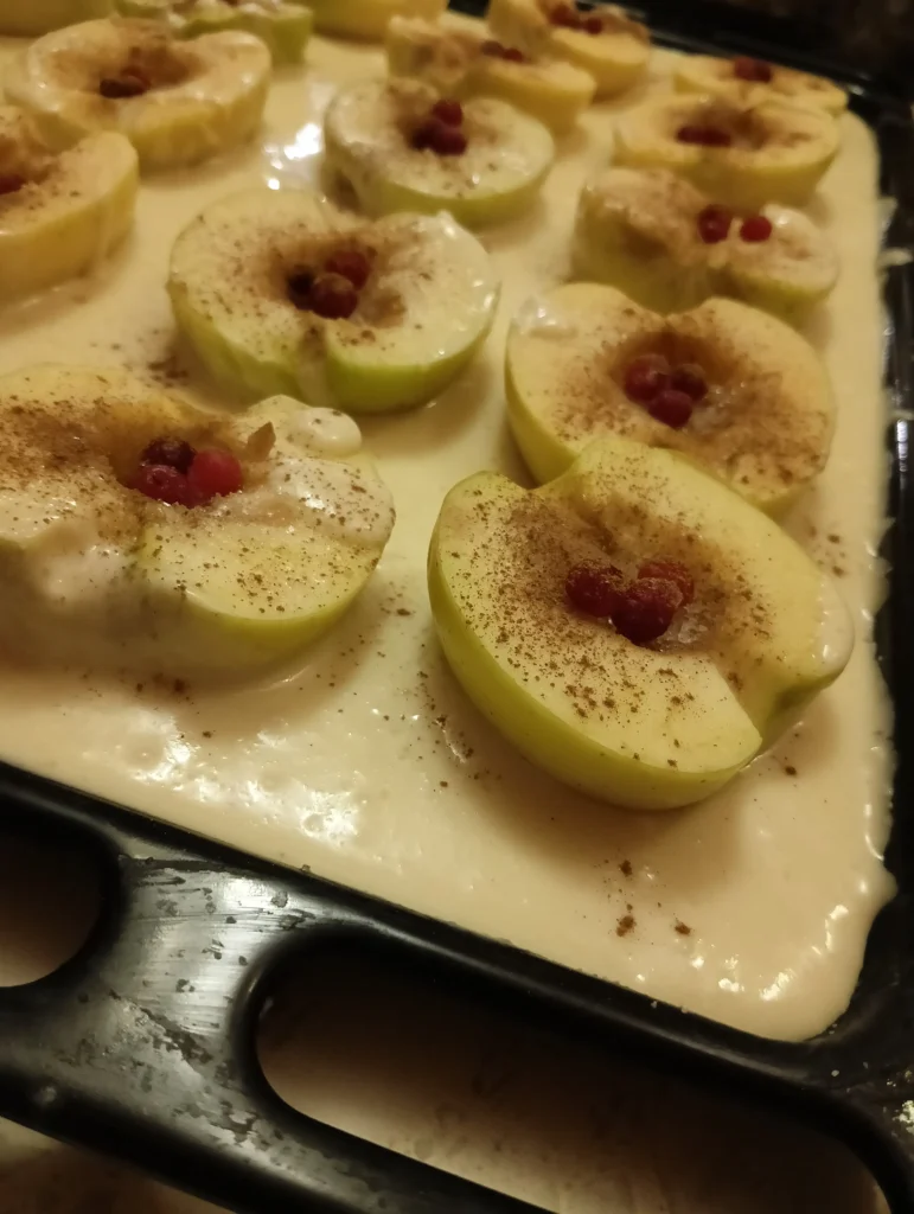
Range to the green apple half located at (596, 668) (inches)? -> 10.6 in.
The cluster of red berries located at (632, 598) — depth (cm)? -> 27.8 cm.
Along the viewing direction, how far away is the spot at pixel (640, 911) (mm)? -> 262 mm.
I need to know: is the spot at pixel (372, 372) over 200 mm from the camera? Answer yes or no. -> Yes.
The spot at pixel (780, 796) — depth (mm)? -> 281 mm.
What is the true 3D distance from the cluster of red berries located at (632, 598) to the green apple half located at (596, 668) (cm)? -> 1.6 cm.
